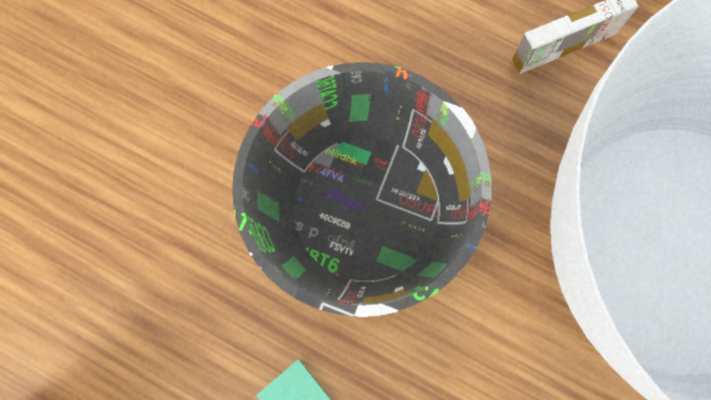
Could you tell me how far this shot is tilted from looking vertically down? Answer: 11 deg
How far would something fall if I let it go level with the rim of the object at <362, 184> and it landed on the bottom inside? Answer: 0.069m
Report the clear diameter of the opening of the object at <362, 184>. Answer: 0.116m
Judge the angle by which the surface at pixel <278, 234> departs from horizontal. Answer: 70 deg
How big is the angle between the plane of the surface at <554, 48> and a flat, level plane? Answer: 90 deg
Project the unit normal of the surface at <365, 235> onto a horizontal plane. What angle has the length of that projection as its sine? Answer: 0 deg
